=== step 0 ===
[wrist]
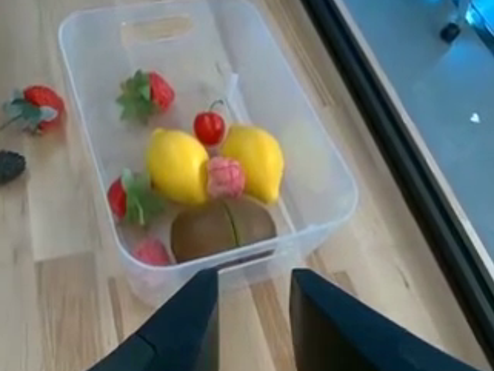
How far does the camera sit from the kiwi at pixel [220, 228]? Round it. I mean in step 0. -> 30 cm
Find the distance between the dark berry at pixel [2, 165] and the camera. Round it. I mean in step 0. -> 32 cm
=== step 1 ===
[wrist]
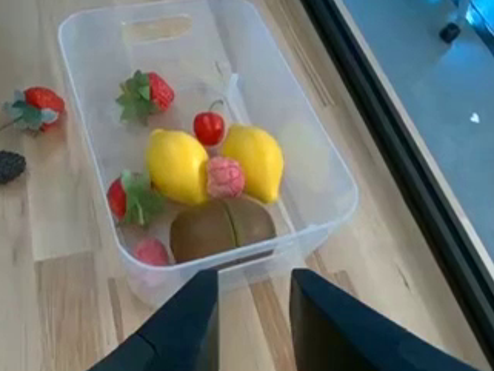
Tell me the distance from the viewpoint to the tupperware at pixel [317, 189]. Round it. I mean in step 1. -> 34 cm
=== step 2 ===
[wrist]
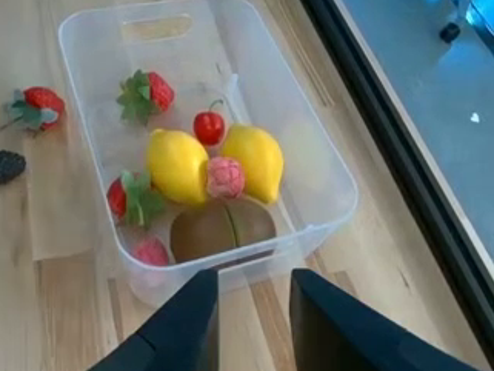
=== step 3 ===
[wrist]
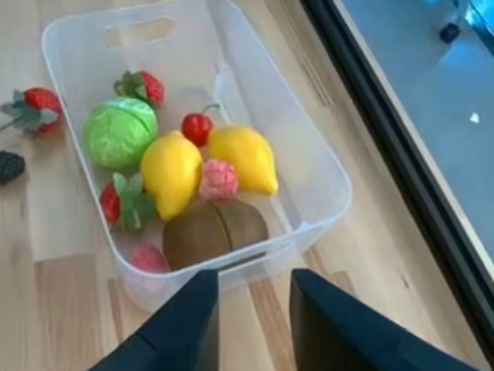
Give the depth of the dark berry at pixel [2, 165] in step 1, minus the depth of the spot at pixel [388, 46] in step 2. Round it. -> -151 cm
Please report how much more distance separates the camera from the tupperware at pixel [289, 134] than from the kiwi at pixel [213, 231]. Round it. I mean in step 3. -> 5 cm
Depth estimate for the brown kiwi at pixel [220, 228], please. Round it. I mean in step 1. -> 30 cm
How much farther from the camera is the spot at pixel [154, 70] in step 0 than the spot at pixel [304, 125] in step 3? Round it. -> 7 cm
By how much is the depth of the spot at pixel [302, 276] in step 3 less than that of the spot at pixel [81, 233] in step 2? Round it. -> 22 cm
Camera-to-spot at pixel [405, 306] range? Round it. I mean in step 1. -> 34 cm
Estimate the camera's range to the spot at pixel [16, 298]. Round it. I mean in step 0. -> 30 cm
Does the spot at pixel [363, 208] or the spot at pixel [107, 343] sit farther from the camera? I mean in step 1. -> the spot at pixel [363, 208]
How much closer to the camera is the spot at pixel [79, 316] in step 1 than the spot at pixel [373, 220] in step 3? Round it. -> 8 cm
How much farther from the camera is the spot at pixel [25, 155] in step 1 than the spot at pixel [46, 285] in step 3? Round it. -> 5 cm
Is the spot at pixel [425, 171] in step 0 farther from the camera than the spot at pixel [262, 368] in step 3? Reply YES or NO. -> YES
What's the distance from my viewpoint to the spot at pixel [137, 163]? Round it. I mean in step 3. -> 34 cm
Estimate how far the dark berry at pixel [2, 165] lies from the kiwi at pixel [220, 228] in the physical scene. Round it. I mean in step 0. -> 16 cm
